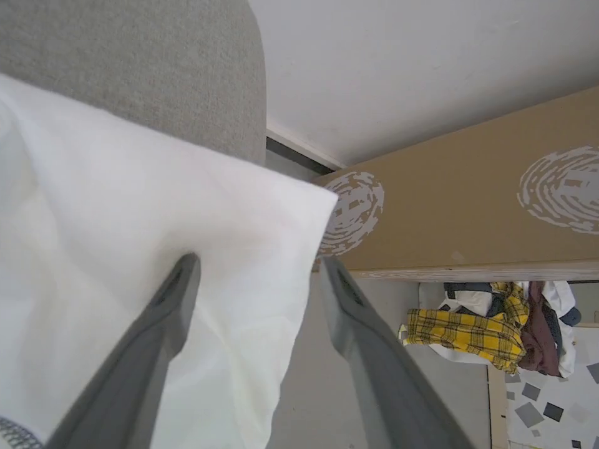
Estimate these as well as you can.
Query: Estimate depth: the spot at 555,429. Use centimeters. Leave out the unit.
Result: 136.8
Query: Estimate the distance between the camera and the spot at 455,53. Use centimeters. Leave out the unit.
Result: 49.5
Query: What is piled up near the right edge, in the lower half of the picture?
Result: A pile of clothes
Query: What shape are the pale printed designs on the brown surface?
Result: Round, like swirling circles
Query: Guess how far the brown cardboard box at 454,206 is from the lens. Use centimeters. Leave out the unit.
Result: 56.6
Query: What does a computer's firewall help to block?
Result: Unwanted network traffic
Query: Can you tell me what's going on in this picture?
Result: Two dark gripper fingers are close to a white cloth beside a grey padded surface, with a brown printed panel, a pile of clothes and a speckled floor beyond.
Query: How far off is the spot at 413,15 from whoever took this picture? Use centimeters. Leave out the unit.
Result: 43.6
